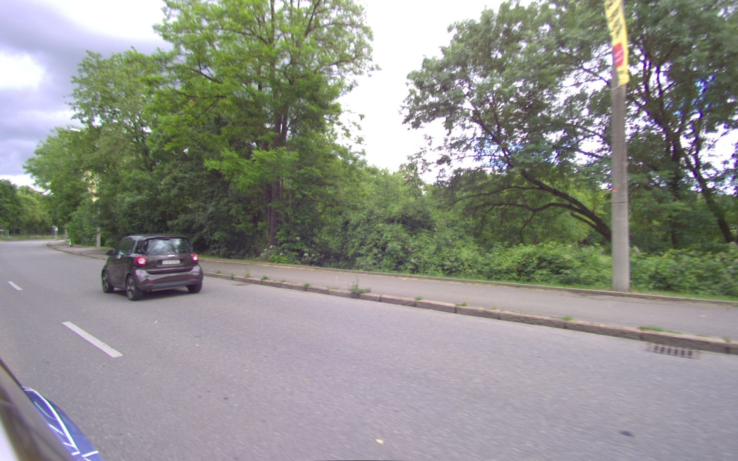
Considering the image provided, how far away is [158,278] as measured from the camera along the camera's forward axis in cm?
789

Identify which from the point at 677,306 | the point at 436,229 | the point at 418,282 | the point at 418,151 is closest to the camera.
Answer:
the point at 677,306

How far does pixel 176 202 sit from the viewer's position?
24.0 meters

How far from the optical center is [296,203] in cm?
1878

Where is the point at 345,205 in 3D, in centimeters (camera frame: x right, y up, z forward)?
(-76, 100, 1641)

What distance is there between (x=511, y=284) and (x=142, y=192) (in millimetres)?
23872

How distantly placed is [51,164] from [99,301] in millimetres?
49252

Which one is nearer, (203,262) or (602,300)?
(602,300)

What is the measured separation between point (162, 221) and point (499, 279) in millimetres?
24479

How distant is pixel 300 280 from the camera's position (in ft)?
36.4

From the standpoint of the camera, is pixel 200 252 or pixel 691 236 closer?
pixel 200 252

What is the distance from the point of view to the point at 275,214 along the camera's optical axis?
1690 cm

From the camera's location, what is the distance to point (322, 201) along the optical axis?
19452 millimetres

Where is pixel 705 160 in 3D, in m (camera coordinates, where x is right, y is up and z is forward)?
(14.67, 2.88, 16.45)

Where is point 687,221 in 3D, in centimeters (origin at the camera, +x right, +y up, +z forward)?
(1065, 24, 1258)

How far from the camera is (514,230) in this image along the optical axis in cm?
2249

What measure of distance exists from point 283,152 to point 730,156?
832 inches

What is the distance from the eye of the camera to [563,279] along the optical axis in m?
9.51

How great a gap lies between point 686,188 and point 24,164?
5943 centimetres

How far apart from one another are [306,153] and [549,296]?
1062 cm

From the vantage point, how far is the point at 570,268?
997 cm

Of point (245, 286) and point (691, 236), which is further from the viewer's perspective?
point (691, 236)

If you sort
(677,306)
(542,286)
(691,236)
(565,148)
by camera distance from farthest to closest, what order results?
1. (565,148)
2. (691,236)
3. (542,286)
4. (677,306)
